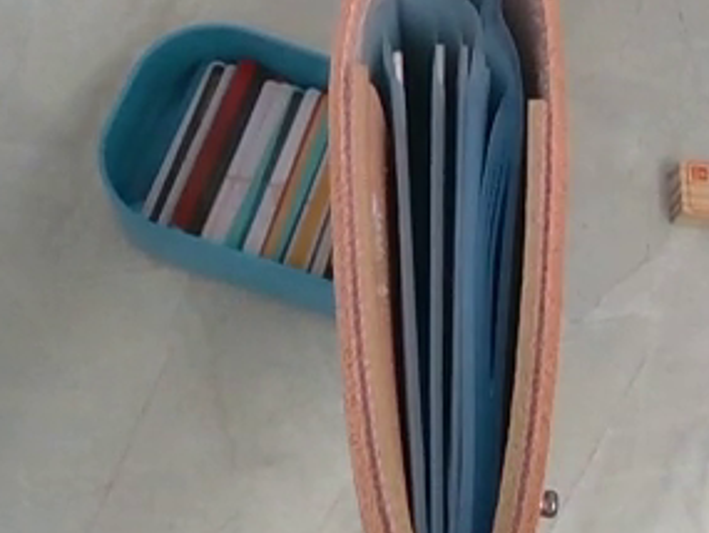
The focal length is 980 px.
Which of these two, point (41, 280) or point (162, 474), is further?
point (41, 280)

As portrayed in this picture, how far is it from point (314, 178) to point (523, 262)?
0.348 m

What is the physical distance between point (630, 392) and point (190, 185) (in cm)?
21.0

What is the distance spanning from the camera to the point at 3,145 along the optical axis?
1.458 ft

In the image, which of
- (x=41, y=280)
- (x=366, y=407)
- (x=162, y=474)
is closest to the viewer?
(x=366, y=407)

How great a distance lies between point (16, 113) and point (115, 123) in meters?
0.074

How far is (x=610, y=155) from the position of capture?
469 mm

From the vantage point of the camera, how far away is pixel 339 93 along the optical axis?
0.257 ft

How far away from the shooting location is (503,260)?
0.079m

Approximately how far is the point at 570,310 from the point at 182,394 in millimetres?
173

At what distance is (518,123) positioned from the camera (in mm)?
81

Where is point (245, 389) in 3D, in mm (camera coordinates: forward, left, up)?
(412, 44, -51)

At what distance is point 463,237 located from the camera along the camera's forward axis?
0.077 metres

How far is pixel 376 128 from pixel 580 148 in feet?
1.335

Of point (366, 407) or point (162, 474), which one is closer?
point (366, 407)

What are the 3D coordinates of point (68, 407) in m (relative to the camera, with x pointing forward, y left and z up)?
(0.404, 0.114, -0.056)

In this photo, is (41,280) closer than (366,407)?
No

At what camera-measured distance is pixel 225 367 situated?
1.361 ft

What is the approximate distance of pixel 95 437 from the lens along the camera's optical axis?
0.400 meters

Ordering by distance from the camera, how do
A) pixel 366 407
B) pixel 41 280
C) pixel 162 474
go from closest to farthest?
pixel 366 407
pixel 162 474
pixel 41 280

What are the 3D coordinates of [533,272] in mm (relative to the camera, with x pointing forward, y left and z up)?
(75, -14, 0)

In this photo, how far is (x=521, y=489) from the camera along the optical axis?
7.2 cm

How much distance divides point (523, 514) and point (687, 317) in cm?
39.4
